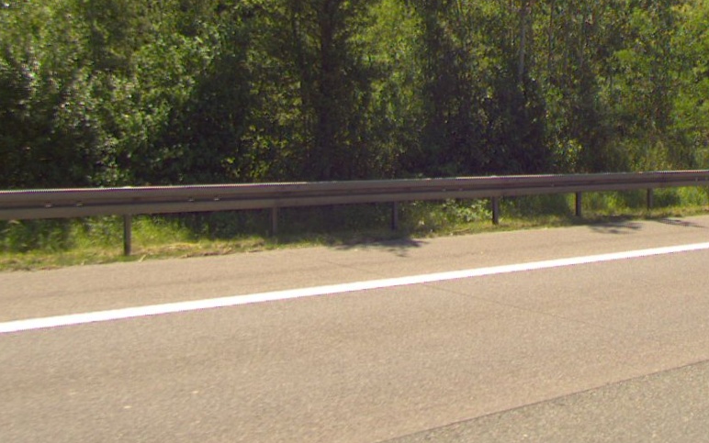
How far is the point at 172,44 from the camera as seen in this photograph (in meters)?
16.3

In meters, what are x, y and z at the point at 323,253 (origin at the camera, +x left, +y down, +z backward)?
(0.34, 0.36, -11.18)

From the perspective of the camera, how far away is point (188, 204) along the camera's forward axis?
37.6 ft

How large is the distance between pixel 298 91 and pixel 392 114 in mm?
2266

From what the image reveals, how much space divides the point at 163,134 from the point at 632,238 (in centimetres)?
750

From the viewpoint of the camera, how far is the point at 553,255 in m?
10.9

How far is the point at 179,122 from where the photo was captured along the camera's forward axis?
1502cm

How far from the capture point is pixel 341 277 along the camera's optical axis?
371 inches

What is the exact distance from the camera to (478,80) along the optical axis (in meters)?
18.8

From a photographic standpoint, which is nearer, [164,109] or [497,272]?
[497,272]

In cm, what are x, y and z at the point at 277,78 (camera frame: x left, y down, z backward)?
(128, -236, -1569)

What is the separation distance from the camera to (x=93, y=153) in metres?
14.3

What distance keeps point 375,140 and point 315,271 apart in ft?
23.6

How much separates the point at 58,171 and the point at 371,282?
21.1 feet

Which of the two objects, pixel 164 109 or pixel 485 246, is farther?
pixel 164 109

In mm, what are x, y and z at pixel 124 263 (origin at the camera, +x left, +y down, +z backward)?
(2505, 426, -10524)

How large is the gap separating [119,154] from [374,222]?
4250mm

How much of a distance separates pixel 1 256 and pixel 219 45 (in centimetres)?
493

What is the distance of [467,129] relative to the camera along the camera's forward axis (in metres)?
18.6

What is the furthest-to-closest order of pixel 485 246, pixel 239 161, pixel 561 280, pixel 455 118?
pixel 455 118
pixel 239 161
pixel 485 246
pixel 561 280

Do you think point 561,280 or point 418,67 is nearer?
point 561,280

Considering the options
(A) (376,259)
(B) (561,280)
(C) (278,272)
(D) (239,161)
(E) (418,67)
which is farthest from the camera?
(E) (418,67)

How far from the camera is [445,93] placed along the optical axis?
18.8 metres
